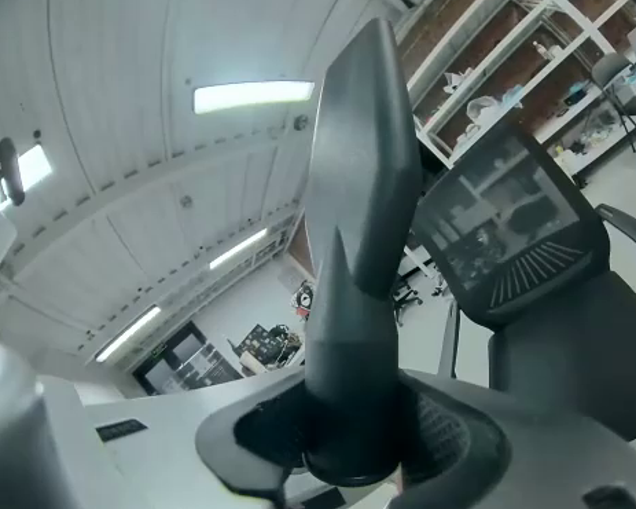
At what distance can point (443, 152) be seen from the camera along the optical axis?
2.26 m

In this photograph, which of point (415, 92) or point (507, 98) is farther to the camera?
point (415, 92)

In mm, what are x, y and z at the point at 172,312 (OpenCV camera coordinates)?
(-3146, 1181, 4015)

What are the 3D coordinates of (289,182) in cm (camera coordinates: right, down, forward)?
(-60.5, -146.2, 417.9)

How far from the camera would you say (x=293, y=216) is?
17.381ft

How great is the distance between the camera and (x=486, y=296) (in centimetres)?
51.9

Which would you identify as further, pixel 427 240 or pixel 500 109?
pixel 500 109

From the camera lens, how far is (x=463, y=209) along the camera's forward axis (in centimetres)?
56.1

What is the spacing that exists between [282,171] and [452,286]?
143.84 inches

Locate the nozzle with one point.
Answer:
(359,215)

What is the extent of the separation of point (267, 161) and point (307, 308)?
7.631ft

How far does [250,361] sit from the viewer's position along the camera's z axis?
1.66 metres

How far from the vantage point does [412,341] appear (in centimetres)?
191.1

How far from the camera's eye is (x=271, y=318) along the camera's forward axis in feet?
17.57

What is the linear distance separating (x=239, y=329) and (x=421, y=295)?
4.37 metres

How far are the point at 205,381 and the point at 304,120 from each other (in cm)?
550.1

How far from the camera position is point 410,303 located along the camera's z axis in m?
2.75

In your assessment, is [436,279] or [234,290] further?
[234,290]
